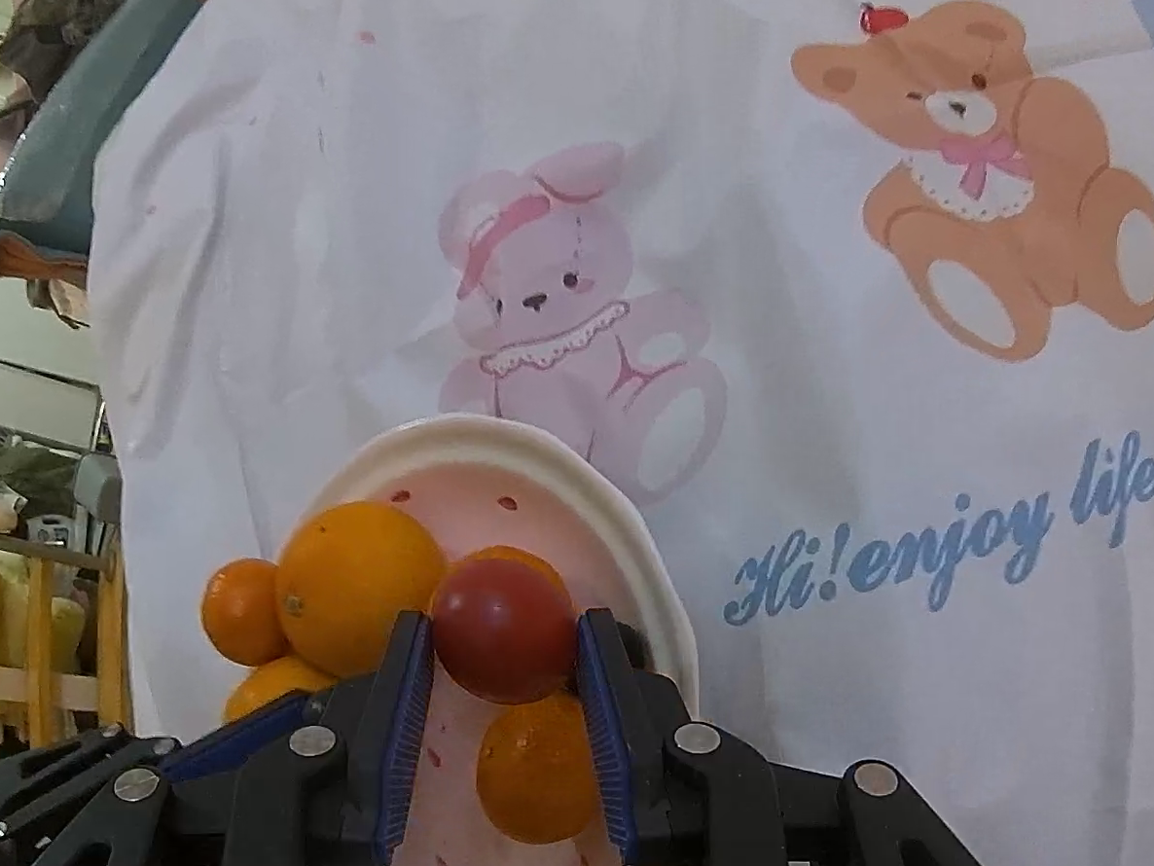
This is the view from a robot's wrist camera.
need distance the red tomato located at (504, 626) to the white cartoon-print cloth located at (919, 301)
A. 12.9 centimeters
B. 27.4 centimeters
A. 12.9 centimeters
Before I do anything, I need to know how wide the red tomato located at (504, 626) is.
A. 2.9 centimeters
B. 1.4 centimeters
A. 2.9 centimeters
Depth of the red tomato located at (504, 626) from the viewer?
A. 2.7 centimeters
B. 11.5 centimeters
C. 5.6 centimeters
B. 11.5 centimeters
